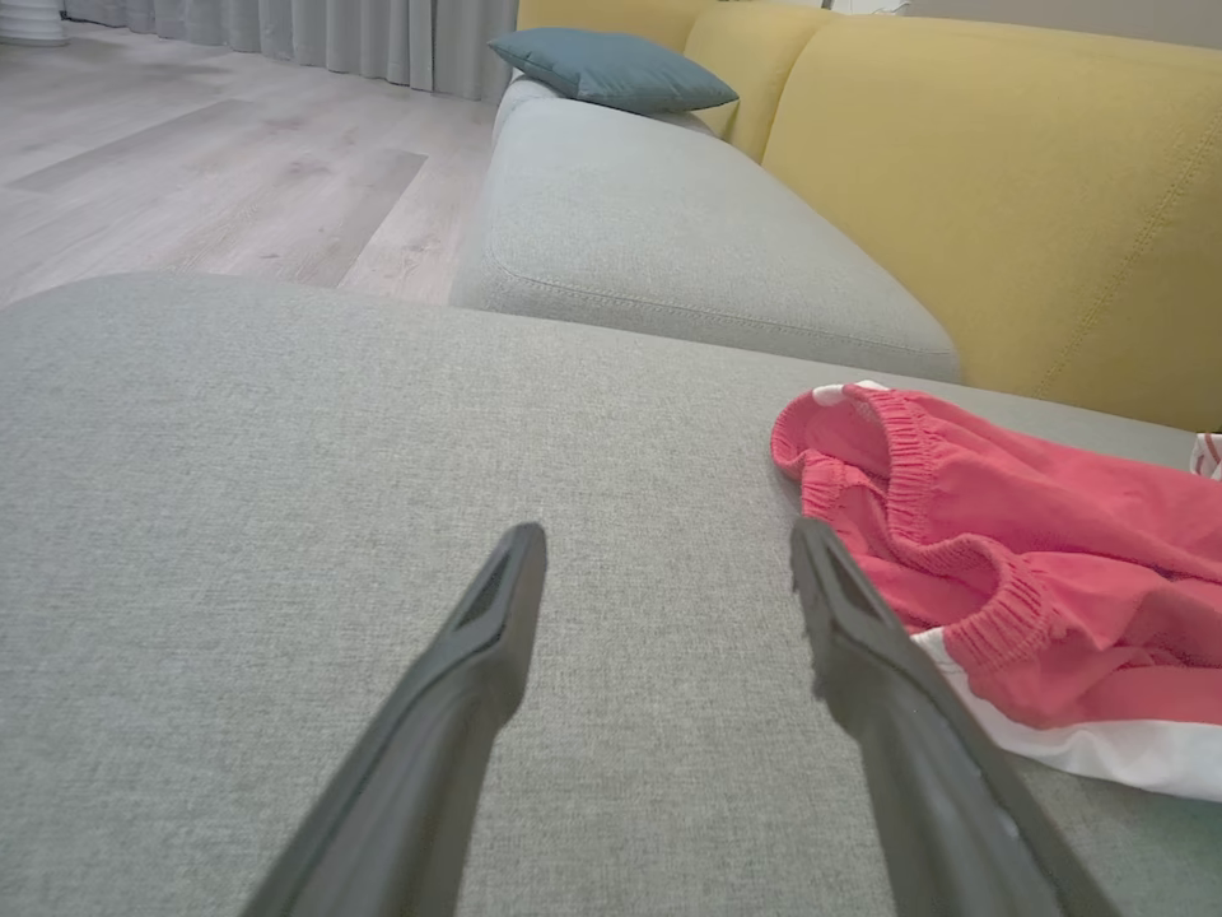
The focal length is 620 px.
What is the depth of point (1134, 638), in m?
0.208
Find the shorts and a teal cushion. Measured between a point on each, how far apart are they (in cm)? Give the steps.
Shorts: pixel (1032, 510), depth ≈ 24.5 cm
Teal cushion: pixel (615, 69), depth ≈ 146.0 cm
Gap in the image plane ≈ 103.3 cm
Depth gap = 146.0 − 24.5 = 121.5 cm
Straight-line distance = √(gap in the image plane² + depth gap²) = √(103.3² + 121.5²) = 159.5 cm
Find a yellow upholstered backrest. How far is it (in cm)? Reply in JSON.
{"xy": [1072, 190], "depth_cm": 64.1}
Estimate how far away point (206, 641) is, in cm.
17.7
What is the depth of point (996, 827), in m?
0.057
